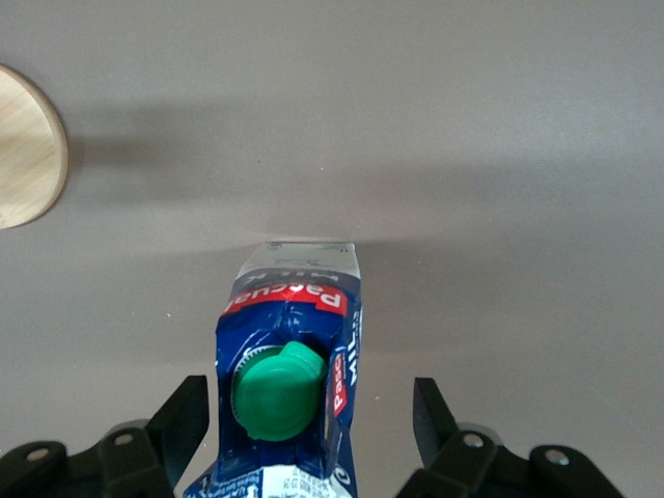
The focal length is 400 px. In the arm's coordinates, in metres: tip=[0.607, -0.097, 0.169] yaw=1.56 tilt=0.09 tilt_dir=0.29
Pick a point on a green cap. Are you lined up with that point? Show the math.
Green cap: pixel (277, 388)
Where the gripper would land: (310, 405)
Gap right in the image ≈ -0.010 m
Gap up in the image ≈ 0.019 m
Image right, in the arm's axes = (cos(yaw), sin(yaw)) = (cos(1.56), sin(1.56)) = (0.011, 1.000)
Image up, in the arm's axes = (-sin(yaw), cos(yaw)) = (-1.000, 0.011)
Move = gap right * image right + gap up * image up = -0.010 * (0.011, 1.000) + 0.019 * (-1.000, 0.011) = (-0.019, -0.010) m
Target = tip + move = (0.607, -0.097) + (-0.019, -0.010) = (0.588, -0.107) m
Length of the move = sqrt((-0.019)^2 + (-0.010)^2) = 0.021 m
Lined up (within 0.02 m)? 0.021 >= 0.02, so no
